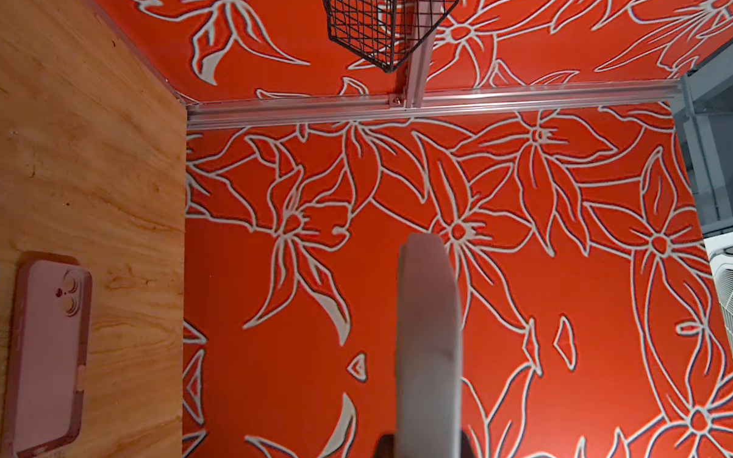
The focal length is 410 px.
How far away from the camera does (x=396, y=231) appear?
29.48 inches

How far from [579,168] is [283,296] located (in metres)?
0.597

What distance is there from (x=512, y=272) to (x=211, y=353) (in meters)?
0.535

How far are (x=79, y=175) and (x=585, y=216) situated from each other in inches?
29.98

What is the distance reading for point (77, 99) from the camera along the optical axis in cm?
45.7

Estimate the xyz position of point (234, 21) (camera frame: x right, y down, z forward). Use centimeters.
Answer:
(-17.3, -26.3, 57.2)

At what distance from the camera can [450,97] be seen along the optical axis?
0.767 m

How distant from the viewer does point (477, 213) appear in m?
0.749

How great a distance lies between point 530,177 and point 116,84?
0.658 meters

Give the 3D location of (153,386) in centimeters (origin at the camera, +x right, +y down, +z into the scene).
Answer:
(-26.3, 18.6, 55.9)

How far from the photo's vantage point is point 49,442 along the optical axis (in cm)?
38.9

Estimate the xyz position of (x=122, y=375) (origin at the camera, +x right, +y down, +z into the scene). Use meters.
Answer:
(-0.269, 0.154, 0.501)

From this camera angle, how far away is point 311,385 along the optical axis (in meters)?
0.709

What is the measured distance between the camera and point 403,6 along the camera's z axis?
1.766ft

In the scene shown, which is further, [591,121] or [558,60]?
[591,121]

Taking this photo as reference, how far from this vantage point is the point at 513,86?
757mm

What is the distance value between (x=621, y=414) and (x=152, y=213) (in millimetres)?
798

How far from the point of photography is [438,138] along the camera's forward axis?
779 mm

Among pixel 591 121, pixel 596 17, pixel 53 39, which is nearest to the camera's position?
pixel 53 39

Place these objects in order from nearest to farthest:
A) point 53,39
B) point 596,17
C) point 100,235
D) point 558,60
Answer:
point 53,39, point 100,235, point 596,17, point 558,60

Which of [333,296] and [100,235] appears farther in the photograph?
[333,296]

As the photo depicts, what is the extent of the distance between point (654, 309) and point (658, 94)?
0.405 metres

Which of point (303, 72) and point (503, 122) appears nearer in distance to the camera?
point (303, 72)
